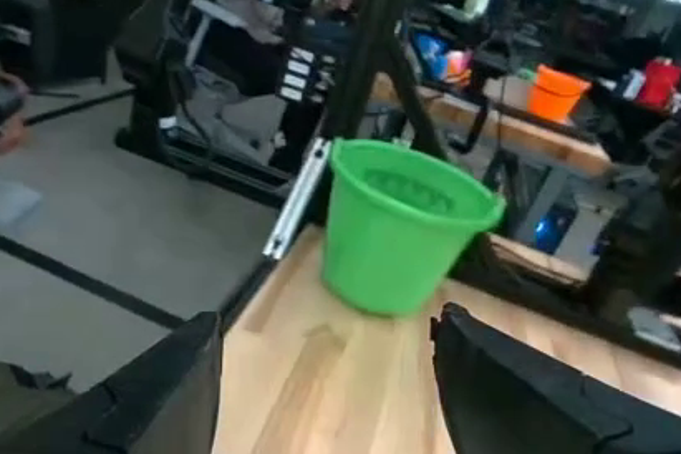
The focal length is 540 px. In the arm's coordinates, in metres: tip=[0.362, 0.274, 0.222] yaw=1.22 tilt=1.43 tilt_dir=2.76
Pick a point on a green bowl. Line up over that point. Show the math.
Green bowl: pixel (401, 224)
Where the gripper would land: below the image
Gap right in the image ≈ 0.111 m
Gap up in the image ≈ 0.323 m
Image right, in the arm's axes = (cos(yaw), sin(yaw)) = (cos(1.22), sin(1.22)) = (0.344, 0.939)
Image up, in the arm's axes = (-sin(yaw), cos(yaw)) = (-0.939, 0.344)
Move = gap right × image right + gap up × image up = 0.111 × (0.344, 0.939) + 0.323 × (-0.939, 0.344) = (-0.265, 0.215) m
Target = tip + move = (0.362, 0.274) + (-0.265, 0.215) = (0.097, 0.489) m
Length of the move = √((-0.265)² + 0.215²) = 0.341 m
Lined up to begin with (within 0.02 m)? 0.341 ≥ 0.02, so no
